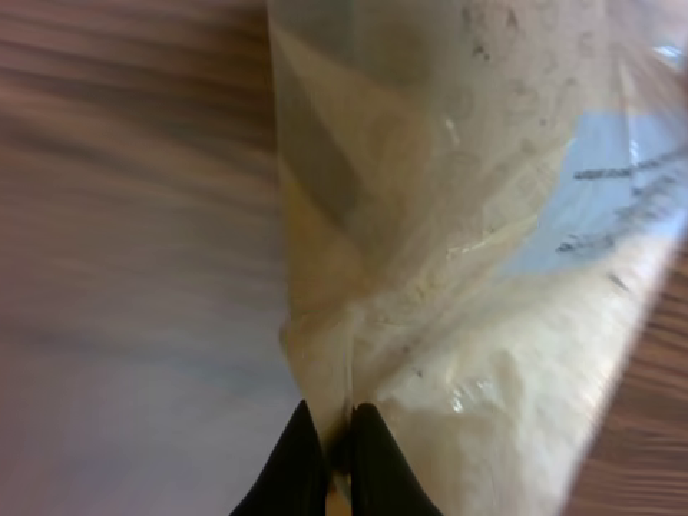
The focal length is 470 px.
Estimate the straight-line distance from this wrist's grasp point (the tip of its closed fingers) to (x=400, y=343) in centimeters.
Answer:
7.8

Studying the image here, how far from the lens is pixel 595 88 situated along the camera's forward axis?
14.7 cm

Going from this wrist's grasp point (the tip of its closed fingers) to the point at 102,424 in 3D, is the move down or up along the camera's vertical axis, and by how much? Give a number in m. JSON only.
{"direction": "down", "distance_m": 0.028}

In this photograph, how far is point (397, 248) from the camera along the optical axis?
16.0 cm

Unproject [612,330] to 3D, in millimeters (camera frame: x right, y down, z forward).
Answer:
(105, 28, 179)

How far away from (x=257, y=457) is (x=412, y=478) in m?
0.139

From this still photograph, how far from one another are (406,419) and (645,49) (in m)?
0.154

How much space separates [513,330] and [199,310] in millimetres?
114

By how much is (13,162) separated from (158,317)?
6.6 cm

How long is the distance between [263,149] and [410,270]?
0.064 m

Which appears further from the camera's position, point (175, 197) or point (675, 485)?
point (675, 485)

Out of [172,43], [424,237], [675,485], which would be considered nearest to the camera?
[172,43]

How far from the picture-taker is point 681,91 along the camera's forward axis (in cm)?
15.3

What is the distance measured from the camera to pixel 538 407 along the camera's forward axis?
0.598 feet

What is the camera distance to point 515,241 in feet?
0.522

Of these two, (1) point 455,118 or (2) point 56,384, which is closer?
(1) point 455,118

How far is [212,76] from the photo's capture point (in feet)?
0.464

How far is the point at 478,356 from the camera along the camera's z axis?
17.2cm

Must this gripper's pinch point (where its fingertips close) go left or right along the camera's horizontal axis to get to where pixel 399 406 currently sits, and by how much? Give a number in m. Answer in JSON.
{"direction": "right", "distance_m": 0.020}

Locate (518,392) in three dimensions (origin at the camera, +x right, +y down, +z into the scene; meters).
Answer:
(0.067, 0.052, 0.178)

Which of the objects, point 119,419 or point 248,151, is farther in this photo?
point 119,419

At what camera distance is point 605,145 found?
0.153 meters

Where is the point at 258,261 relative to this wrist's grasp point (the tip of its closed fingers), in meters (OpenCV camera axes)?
(-0.030, -0.033, 0.066)

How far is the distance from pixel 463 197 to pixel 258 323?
84 mm

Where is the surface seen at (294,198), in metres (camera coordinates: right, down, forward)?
(-0.016, -0.020, 0.155)

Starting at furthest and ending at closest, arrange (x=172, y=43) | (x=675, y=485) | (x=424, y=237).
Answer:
(x=675, y=485) > (x=424, y=237) > (x=172, y=43)

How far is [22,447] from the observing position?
0.576 ft
